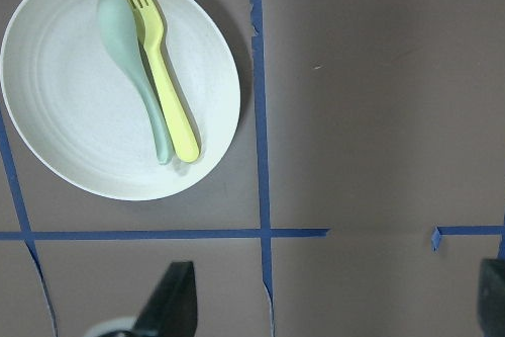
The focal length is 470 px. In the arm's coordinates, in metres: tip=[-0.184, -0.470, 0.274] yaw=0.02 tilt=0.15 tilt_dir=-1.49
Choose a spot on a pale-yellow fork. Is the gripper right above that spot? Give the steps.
Pale-yellow fork: at (168, 78)
Going straight down, the gripper lands at: (318, 91)
Offset right in the image ≈ -0.130 m
Offset up in the image ≈ 0.016 m
Image right, in the arm's axes = (cos(yaw), sin(yaw)) = (cos(0.02), sin(0.02)) = (1.000, 0.020)
Image up, in the arm's axes = (-sin(yaw), cos(yaw)) = (-0.020, 1.000)
Move = offset right × image right + offset up × image up = -0.130 × (1.000, 0.020) + 0.016 × (-0.020, 1.000) = (-0.130, 0.013) m
Target = tip + move = (-0.184, -0.470) + (-0.130, 0.013) = (-0.314, -0.457) m
Length of the move = √((-0.130)² + 0.013²) = 0.131 m
Lined up (within 0.02 m)? 0.131 ≥ 0.02, so no
